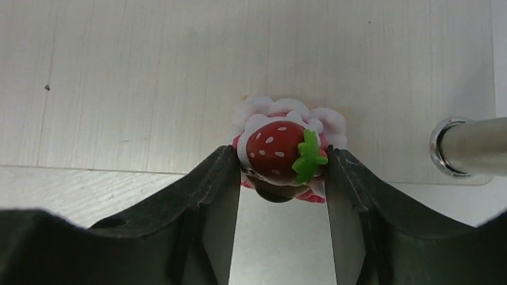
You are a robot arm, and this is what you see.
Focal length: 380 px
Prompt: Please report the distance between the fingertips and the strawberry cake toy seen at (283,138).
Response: 0.7 in.

